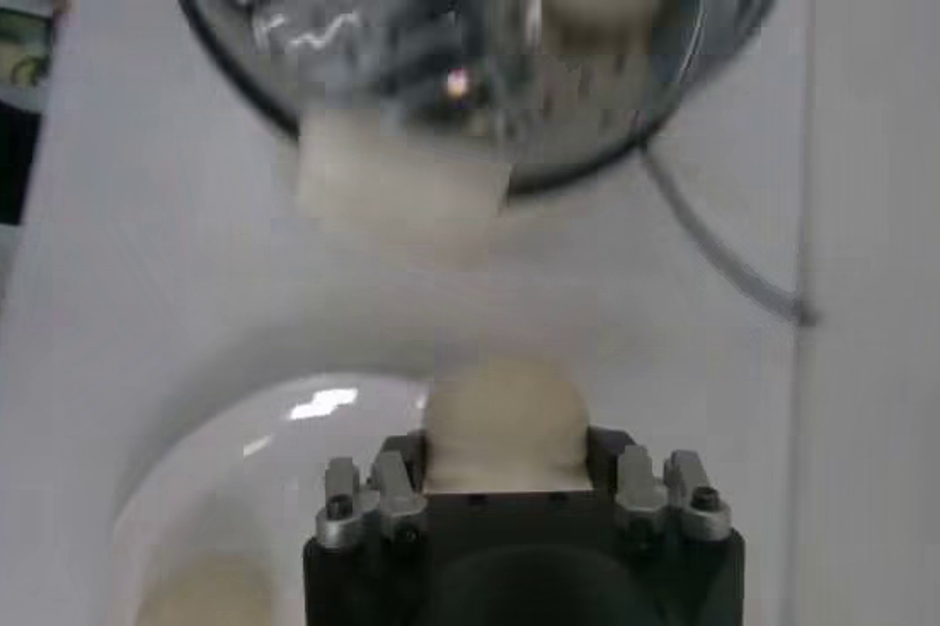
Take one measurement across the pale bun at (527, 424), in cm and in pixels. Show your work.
True span ≈ 6.6 cm
Opposite edges: (424, 424), (586, 424)
Span in pixels = 586 - 424 = 162 px
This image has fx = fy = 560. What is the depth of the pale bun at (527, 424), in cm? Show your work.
Depth = focal length * true span / span in pixels = 560 * 6.6 / 162 = 22.8 cm
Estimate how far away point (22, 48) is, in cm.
92.1
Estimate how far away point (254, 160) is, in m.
0.408
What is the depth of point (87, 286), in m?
0.380
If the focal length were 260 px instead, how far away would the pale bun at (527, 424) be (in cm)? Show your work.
Depth = focal length * true span / span in pixels = 260 * 6.6 / 162 = 10.6 cm
